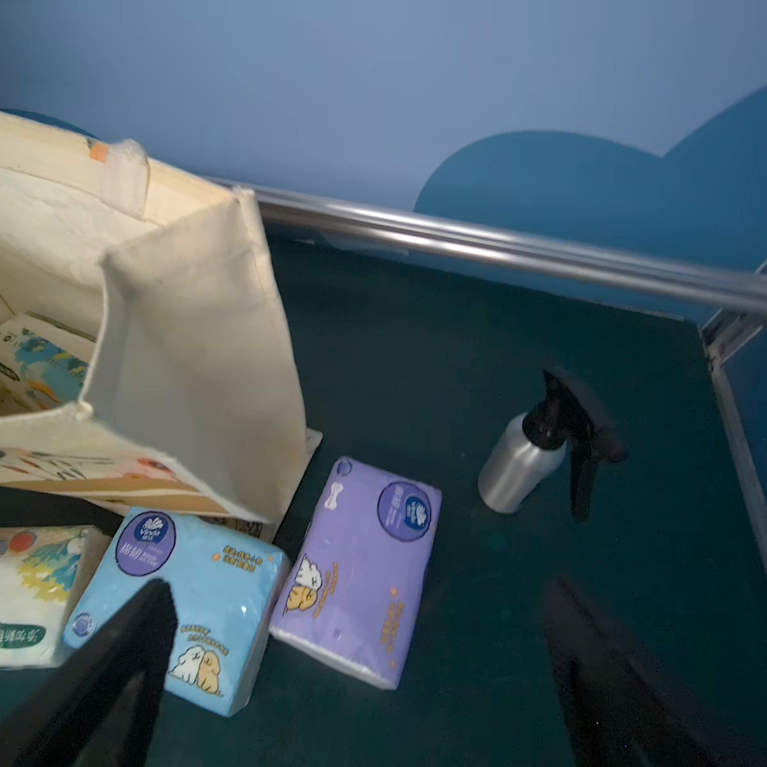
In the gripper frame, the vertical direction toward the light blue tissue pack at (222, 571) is down.
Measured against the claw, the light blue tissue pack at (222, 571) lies left.
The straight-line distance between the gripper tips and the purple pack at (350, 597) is 0.257 metres.
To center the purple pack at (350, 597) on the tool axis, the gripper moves 0.003 metres left and 0.202 metres down.
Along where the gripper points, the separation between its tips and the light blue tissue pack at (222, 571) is 0.173 metres.
